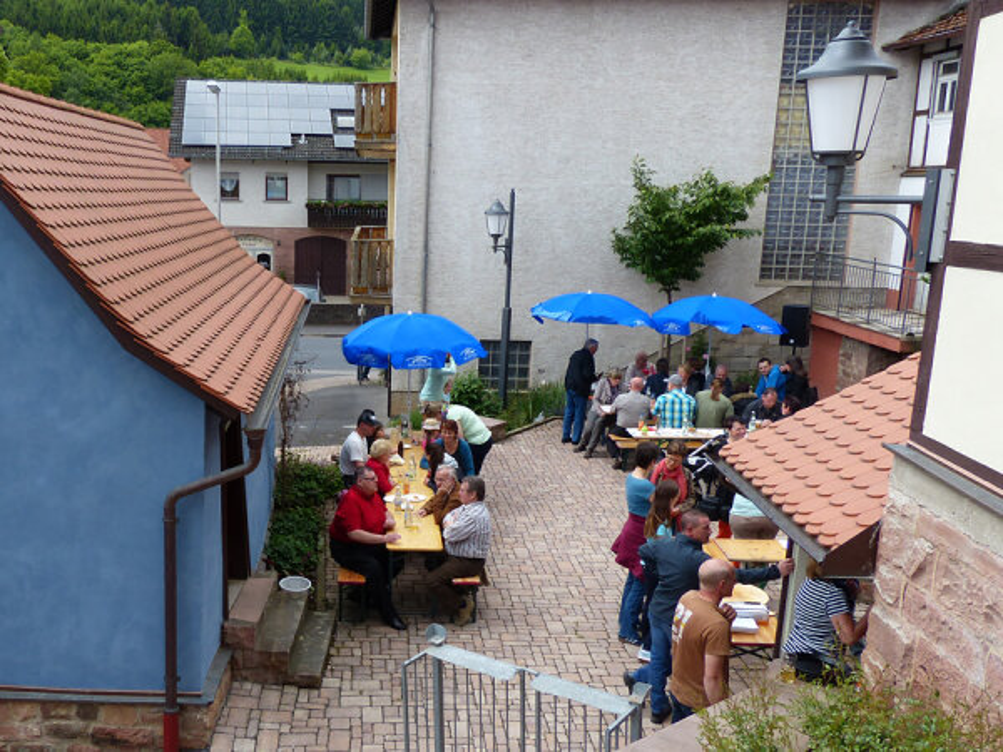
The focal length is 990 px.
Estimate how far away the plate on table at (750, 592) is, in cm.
848.0
